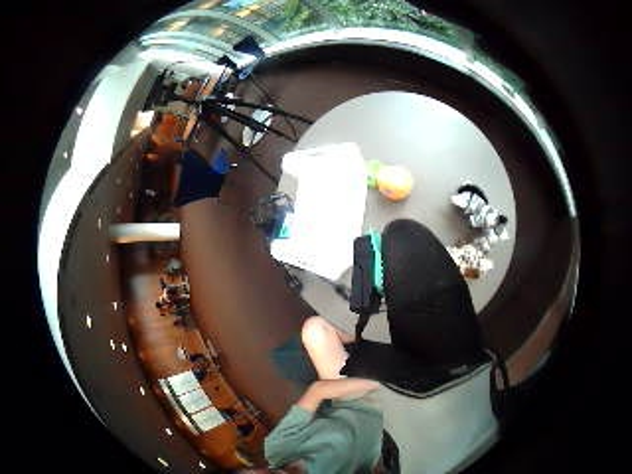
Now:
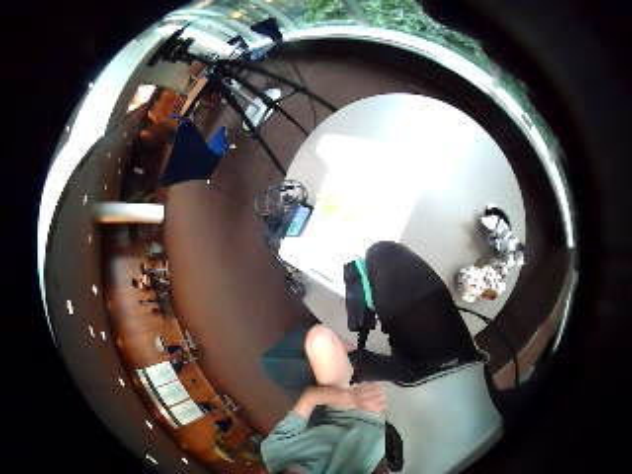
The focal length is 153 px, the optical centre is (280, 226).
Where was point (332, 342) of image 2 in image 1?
[326, 332]
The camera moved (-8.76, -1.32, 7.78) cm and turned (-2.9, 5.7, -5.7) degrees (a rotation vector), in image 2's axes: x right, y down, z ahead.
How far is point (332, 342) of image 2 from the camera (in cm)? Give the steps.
Match in image 1: (326, 332)
Lens distortion: too large to triangulate
Depth by eye ≈ 38.8 cm
